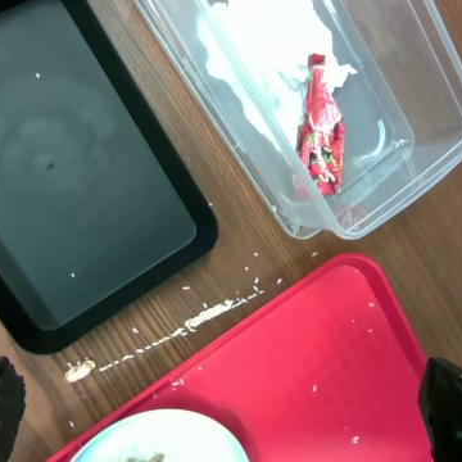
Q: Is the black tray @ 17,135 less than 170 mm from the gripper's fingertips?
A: No.
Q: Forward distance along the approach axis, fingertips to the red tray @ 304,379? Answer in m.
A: Roughly 0.249 m.
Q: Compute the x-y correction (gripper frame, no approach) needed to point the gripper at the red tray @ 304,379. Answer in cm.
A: Right by 8.7 cm / down by 25.4 cm.
